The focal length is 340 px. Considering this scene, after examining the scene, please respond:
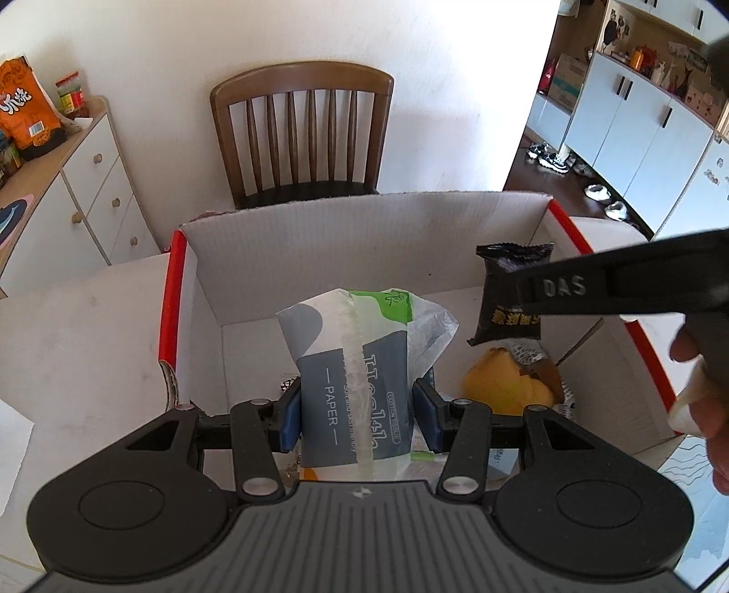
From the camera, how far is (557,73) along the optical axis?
174.0 cm

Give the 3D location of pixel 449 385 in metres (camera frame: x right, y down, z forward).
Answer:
(0.067, 0.060, 0.246)

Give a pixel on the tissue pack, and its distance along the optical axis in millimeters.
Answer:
(356, 364), 122 millimeters

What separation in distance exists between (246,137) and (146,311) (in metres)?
0.661

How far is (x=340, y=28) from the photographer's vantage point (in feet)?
2.026

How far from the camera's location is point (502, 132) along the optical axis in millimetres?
974

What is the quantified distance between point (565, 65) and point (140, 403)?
277.5 cm

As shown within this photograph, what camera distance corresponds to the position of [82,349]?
236mm

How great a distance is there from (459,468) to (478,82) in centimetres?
106.3

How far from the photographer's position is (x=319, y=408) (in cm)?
12.0

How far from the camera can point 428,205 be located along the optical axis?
0.709 feet

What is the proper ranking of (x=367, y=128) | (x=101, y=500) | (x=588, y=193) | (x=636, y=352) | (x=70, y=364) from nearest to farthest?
(x=101, y=500), (x=636, y=352), (x=70, y=364), (x=367, y=128), (x=588, y=193)

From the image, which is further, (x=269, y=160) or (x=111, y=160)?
(x=269, y=160)

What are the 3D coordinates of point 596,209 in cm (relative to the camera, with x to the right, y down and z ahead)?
(155.0, -62.4, 178.4)

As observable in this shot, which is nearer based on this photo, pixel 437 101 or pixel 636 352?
pixel 636 352

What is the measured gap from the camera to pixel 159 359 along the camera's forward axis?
0.435ft

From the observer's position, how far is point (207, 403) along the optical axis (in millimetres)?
178

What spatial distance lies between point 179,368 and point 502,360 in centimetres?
19.0
